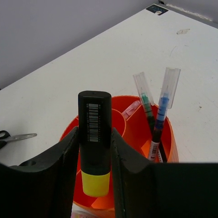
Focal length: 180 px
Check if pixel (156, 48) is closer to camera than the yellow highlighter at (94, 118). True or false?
false
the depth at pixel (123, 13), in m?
0.696 m
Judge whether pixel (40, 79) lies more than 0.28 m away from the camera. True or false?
true
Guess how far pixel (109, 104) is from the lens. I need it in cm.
12.7 cm
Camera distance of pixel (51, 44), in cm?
69.3 cm
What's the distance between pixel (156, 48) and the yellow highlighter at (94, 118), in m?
0.402 m
